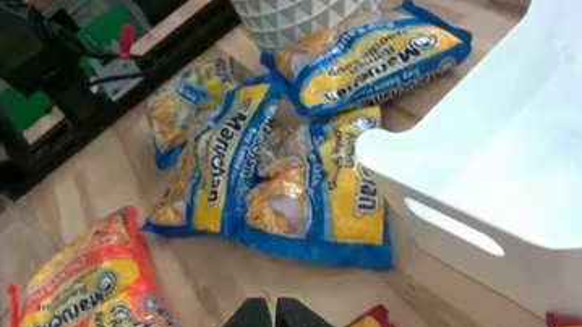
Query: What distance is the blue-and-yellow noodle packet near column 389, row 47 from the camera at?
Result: About 40.7 centimeters.
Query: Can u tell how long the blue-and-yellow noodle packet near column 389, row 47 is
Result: That's around 13.3 centimeters.
